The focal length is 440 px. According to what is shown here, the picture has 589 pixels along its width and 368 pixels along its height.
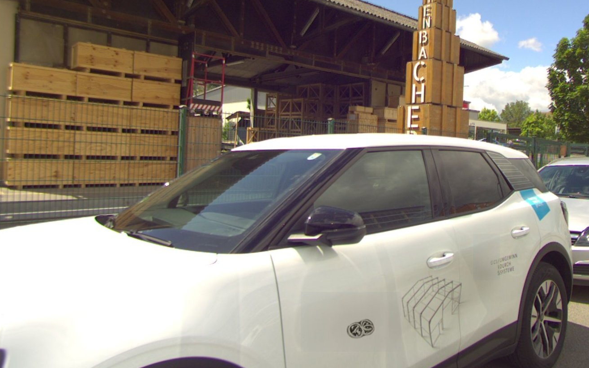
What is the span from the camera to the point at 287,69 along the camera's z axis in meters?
23.4

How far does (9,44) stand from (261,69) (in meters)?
15.2

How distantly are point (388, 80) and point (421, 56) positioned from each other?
9.58m

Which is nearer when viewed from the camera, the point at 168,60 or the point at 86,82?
the point at 86,82

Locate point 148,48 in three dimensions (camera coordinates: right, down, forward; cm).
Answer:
(-426, -383, 1316)

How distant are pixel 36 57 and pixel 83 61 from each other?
125 cm

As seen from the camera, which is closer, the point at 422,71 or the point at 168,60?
the point at 422,71

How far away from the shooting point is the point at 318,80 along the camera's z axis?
28.2m

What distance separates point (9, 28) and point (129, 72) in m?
2.85

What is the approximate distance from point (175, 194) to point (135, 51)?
10669 millimetres

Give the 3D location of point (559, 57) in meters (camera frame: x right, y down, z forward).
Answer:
(13.72, -6.24, 21.74)

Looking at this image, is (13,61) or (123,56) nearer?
(13,61)

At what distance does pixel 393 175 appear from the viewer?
2574 millimetres

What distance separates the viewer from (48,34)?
1168 cm

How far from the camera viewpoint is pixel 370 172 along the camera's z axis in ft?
7.98

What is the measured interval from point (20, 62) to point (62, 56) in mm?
1387

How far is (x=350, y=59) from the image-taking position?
17981 millimetres

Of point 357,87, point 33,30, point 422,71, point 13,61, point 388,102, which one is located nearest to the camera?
point 422,71

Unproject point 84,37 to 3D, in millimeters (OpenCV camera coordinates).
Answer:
(-5670, -3812, 12218)

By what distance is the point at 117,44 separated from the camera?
12696 mm

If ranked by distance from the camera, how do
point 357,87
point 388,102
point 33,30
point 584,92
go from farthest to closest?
point 357,87 → point 584,92 → point 388,102 → point 33,30

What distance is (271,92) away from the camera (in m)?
26.7

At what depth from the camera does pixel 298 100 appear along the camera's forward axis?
26.0 meters
